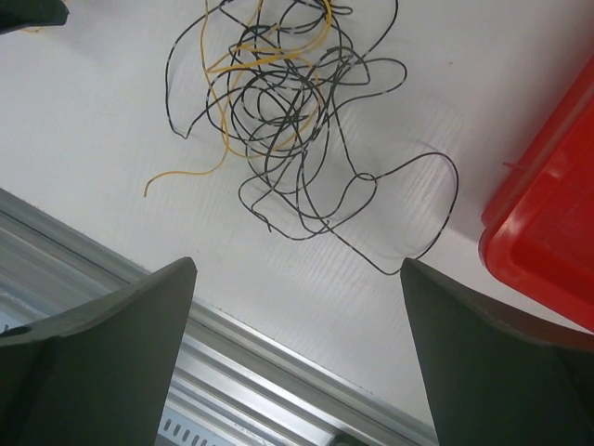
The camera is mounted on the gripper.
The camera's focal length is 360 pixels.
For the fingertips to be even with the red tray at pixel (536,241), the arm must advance 73 mm.
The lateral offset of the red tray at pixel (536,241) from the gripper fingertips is 170 mm right.
